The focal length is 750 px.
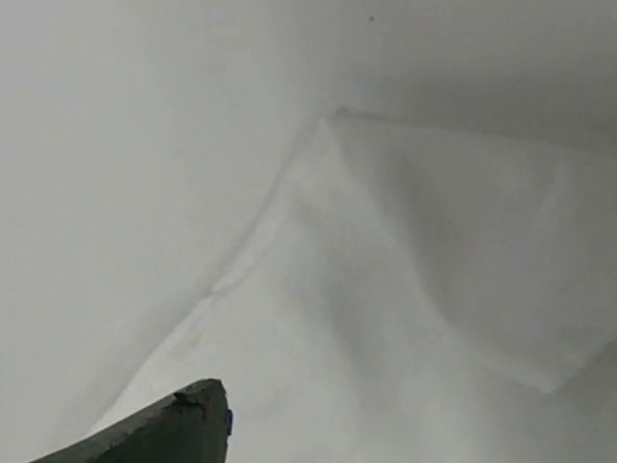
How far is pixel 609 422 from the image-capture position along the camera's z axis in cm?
15.1

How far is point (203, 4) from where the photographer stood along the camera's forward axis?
0.715 feet

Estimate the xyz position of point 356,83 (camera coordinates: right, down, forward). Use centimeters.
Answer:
(1.2, -3.6, 18.6)

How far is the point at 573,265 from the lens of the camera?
0.15 meters

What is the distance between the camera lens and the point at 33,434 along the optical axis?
32.0 cm

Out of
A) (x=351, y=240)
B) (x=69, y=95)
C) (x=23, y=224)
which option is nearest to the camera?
(x=351, y=240)

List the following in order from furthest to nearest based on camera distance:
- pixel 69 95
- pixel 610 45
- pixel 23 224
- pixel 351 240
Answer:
pixel 23 224, pixel 69 95, pixel 351 240, pixel 610 45

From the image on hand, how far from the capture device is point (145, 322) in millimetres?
258

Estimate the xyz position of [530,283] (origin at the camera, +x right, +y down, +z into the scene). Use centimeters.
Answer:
(4.9, 1.1, 16.1)

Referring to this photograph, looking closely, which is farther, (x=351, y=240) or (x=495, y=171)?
(x=351, y=240)

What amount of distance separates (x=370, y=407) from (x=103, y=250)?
0.12m

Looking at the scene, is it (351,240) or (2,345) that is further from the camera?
(2,345)

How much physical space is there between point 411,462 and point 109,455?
0.344ft

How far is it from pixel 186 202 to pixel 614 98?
134mm

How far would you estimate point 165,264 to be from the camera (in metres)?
0.25

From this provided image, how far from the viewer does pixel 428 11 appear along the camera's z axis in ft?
0.56

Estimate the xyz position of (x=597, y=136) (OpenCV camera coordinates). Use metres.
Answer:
(0.059, -0.020, 0.147)

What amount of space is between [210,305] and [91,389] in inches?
3.12

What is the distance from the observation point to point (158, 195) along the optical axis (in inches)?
9.58

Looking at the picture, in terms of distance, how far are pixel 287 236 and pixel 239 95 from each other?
41 mm

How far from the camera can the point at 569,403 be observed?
0.16 m

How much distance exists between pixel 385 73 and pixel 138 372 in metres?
0.14

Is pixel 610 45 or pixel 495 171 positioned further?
pixel 495 171
